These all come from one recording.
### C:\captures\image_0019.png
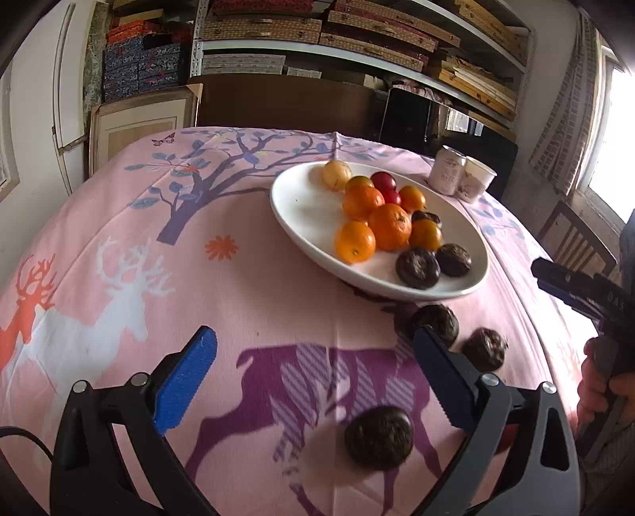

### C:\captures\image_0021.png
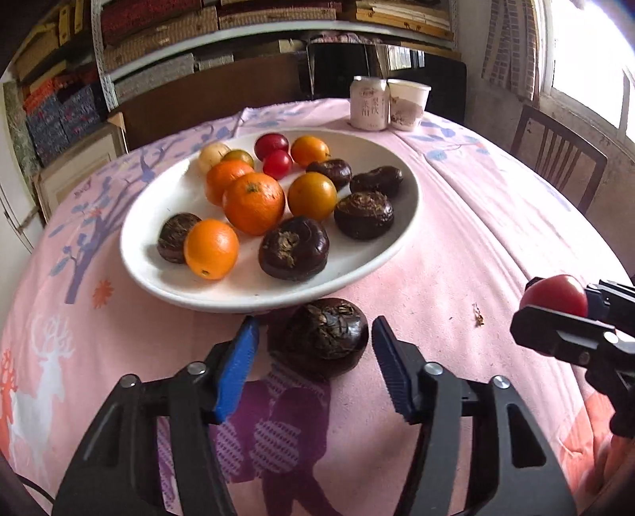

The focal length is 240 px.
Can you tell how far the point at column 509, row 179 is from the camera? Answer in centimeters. Approx. 23.5 cm.
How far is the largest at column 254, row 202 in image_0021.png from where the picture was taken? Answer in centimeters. Approx. 15.5 cm.
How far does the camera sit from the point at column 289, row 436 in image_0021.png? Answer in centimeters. Approx. 9.8 cm.
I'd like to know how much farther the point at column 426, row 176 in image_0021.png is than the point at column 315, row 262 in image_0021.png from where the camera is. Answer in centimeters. Approx. 10.9 cm.
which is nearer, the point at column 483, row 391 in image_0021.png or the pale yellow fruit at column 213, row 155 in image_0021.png The point at column 483, row 391 in image_0021.png.
